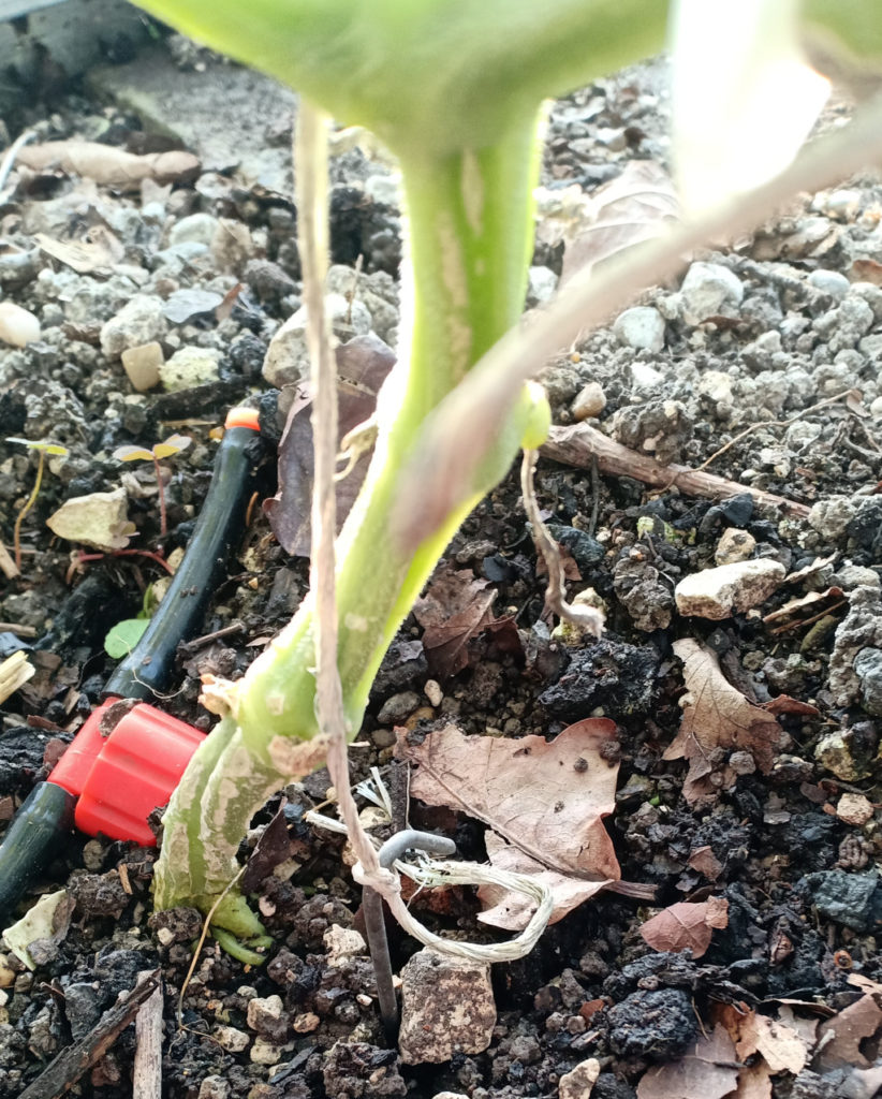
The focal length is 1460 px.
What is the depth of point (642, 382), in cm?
28.2
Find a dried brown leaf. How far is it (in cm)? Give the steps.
Pixel: (529, 804)
Edge pixels: (402, 733), (619, 872)
Apparent span = √((619 - 402)² + (872 - 733)²) = 258 px
Physical span ≈ 4.0 cm
Distance from the camera = focal length · physical span / apparent span = 1460 · 4.0 / 258 = 22.6 cm
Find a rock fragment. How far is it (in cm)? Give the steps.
Pixel: (444, 1008)
Edge pixels: (432, 1063), (454, 957)
Apparent span = √((454 - 432)² + (1063 - 957)²) = 108 px
Physical span ≈ 1.5 cm
Distance from the camera = focal length · physical span / apparent span = 1460 · 1.5 / 108 = 20.3 cm
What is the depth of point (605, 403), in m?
0.276
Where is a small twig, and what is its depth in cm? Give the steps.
Pixel: (650, 469)
Edge pixels: (549, 439), (806, 513)
Apparent span = √((806 - 549)² + (513 - 439)²) = 267 px
Physical span ≈ 4.8 cm
Distance from the camera = focal length · physical span / apparent span = 1460 · 4.8 / 267 = 26.2 cm
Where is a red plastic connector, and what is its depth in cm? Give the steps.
Pixel: (126, 771)
Edge pixels: (77, 826), (173, 718)
Apparent span = √((173 - 77)² + (826 - 718)²) = 144 px
Physical span ≈ 2.3 cm
Distance from the camera = focal length · physical span / apparent span = 1460 · 2.3 / 144 = 23.3 cm
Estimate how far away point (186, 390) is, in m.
0.293
